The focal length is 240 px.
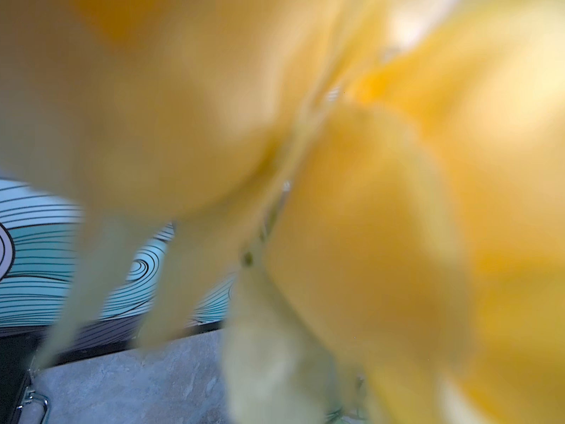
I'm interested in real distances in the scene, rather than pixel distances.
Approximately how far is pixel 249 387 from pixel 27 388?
0.561 m

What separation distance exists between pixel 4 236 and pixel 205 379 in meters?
0.441

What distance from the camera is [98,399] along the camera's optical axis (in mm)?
435

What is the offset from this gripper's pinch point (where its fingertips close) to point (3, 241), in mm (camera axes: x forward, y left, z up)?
(279, 447, 8)

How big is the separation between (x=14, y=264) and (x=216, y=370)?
0.426 meters

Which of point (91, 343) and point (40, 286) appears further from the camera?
point (91, 343)

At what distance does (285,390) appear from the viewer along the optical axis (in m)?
0.089

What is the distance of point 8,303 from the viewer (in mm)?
413

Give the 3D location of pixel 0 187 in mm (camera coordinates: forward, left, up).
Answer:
(341, 412, 34)

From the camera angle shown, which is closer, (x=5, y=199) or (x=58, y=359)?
(x=5, y=199)

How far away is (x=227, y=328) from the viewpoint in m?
0.086

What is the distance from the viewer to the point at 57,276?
1.419 ft

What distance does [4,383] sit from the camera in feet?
1.208

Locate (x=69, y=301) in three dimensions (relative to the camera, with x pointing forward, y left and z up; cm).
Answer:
(32.9, 30.3, -11.8)

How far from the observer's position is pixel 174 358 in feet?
1.762

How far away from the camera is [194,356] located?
55.4cm

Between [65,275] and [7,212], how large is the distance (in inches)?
5.43

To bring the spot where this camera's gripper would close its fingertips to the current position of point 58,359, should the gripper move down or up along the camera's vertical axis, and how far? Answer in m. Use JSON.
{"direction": "down", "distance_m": 0.230}

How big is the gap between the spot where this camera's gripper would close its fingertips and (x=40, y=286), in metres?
0.559

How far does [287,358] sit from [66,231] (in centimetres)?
49.7

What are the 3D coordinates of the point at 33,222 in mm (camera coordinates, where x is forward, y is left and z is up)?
(380, 407, -16)

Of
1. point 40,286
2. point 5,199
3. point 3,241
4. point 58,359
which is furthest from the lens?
point 58,359

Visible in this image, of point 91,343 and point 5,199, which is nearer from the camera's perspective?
point 5,199

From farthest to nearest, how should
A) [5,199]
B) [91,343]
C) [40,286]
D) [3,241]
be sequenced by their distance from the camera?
[91,343], [40,286], [3,241], [5,199]

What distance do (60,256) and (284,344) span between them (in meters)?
0.524

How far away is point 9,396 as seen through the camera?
35.8 cm
